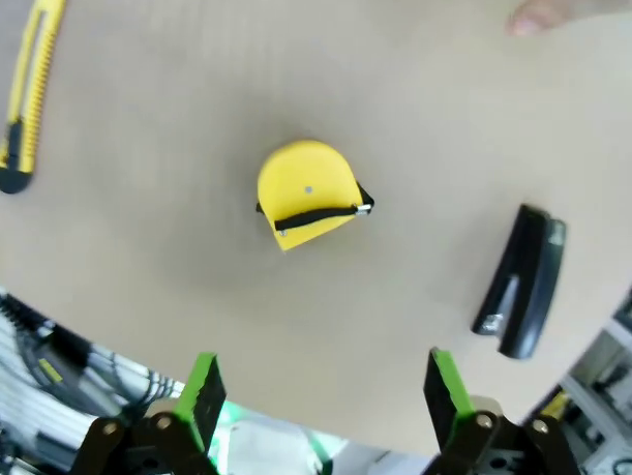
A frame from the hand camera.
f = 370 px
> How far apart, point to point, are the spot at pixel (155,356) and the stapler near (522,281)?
It's about 29 centimetres.
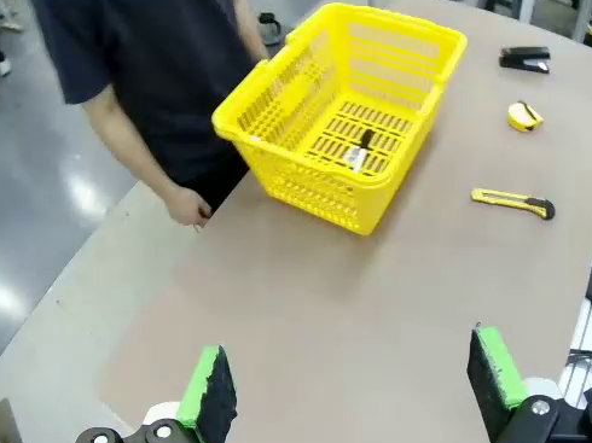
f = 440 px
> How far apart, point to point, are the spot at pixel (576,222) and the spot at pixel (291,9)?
It's about 243 centimetres.
